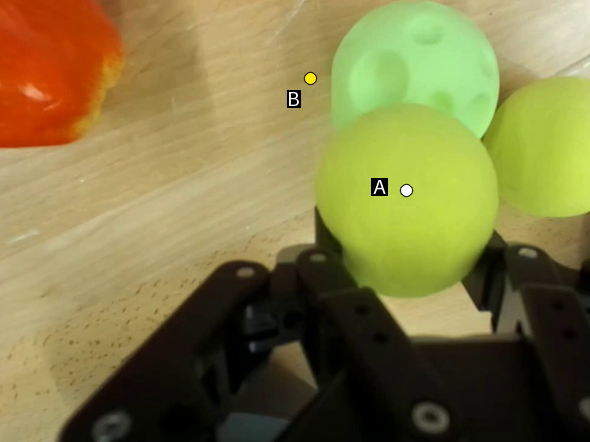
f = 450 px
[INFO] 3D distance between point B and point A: 91 millimeters.
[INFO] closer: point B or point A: Point A.
